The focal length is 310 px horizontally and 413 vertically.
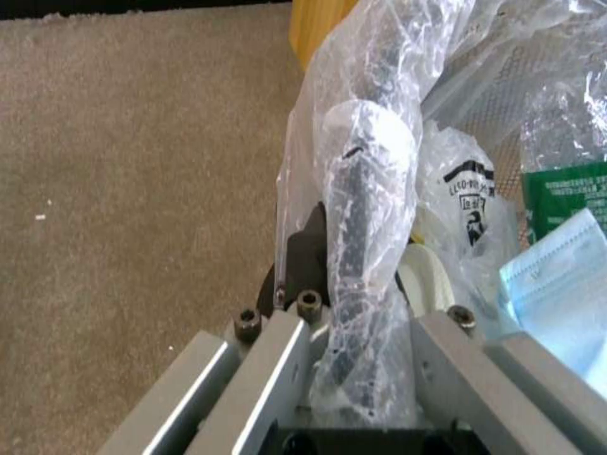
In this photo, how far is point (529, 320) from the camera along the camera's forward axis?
142 millimetres

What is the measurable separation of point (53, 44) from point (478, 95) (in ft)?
2.498

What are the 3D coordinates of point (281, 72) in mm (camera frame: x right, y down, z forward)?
(-47, -261, 685)

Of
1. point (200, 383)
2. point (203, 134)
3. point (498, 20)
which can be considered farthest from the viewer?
point (203, 134)

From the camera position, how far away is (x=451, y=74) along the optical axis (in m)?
0.163

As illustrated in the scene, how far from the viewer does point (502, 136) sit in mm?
175

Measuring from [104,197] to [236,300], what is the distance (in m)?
0.246

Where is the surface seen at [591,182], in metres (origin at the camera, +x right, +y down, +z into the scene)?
(0.137, -0.016, 0.145)

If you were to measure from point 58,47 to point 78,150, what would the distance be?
0.220 m

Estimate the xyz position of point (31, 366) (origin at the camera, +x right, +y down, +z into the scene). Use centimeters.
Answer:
(-32.7, 12.4, 36.9)

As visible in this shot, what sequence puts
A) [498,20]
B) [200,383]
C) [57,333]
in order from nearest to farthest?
[200,383]
[498,20]
[57,333]

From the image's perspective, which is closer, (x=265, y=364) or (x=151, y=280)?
(x=265, y=364)

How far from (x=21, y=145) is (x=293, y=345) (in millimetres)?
622

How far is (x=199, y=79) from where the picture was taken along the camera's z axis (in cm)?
62.9

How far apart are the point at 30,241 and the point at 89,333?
14.6 centimetres

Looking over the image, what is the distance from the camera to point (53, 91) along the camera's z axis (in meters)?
0.550

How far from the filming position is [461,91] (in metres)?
0.168

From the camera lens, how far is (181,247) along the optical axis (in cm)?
46.7

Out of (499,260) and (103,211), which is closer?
(499,260)

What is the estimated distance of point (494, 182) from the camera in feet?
0.567

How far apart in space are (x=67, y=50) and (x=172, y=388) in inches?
29.22

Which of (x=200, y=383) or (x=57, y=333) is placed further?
(x=57, y=333)

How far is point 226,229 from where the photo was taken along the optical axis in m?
0.493
